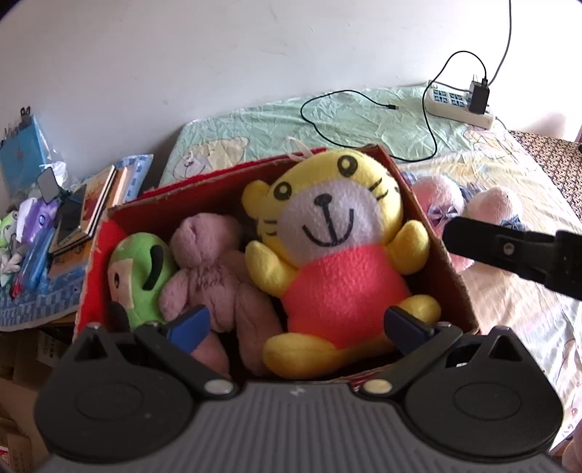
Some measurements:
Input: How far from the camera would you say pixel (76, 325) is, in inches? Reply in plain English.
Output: The z-distance from the camera to pixel (76, 325) is 6.3 inches.
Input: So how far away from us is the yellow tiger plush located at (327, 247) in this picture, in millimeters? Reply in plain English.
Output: The distance from the camera to the yellow tiger plush located at (327, 247) is 185 millimeters.
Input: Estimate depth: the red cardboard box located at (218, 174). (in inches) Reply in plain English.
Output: In camera coordinates, the red cardboard box located at (218, 174) has a depth of 9.4 inches.
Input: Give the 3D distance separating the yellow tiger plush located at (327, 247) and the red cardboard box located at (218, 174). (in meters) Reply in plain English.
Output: The 3D distance between the yellow tiger plush located at (327, 247) and the red cardboard box located at (218, 174) comes to 0.128 meters.
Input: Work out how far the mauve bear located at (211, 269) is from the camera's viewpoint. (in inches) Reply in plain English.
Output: Seen from the camera, the mauve bear located at (211, 269) lies at a depth of 8.2 inches.
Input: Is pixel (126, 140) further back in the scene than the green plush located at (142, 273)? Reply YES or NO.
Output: YES
